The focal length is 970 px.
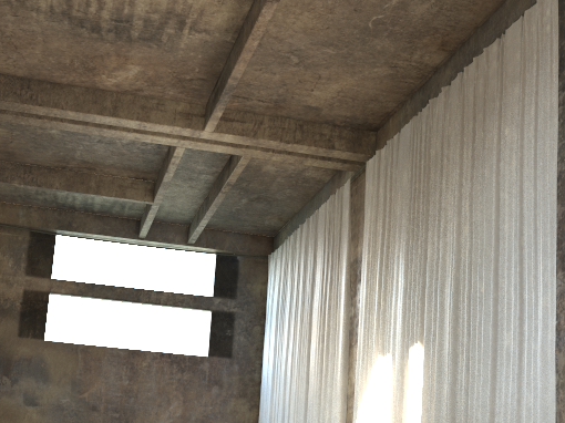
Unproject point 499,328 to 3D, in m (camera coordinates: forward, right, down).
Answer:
(13.33, 2.97, 1.61)

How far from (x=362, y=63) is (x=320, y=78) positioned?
999mm

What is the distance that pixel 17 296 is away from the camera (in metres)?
27.1

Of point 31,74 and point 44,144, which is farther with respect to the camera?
point 44,144

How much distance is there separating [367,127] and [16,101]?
23.1 ft

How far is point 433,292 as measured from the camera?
15.7m

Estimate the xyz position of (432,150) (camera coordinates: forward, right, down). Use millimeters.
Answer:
(16747, 2539, -1023)

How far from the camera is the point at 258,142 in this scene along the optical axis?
65.7 feet

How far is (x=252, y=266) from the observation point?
95.3ft

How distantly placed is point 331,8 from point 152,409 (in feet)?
49.7

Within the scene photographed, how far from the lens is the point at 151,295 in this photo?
28076 mm

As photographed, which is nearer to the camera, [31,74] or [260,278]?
[31,74]

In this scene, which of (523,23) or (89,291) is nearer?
(523,23)

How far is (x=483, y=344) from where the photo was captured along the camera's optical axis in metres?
13.7

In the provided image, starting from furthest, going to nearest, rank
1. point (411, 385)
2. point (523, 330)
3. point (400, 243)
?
point (400, 243)
point (411, 385)
point (523, 330)

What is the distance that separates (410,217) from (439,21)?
136 inches

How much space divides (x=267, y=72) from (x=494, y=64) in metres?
4.79

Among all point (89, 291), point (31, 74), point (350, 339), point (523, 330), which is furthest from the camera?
point (89, 291)

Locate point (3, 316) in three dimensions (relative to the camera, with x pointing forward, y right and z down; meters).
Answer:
(26.90, -7.80, 2.93)

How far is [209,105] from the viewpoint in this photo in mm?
19184

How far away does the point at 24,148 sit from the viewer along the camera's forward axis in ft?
75.4

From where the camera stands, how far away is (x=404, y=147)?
18.2 metres

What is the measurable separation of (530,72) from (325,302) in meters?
9.58
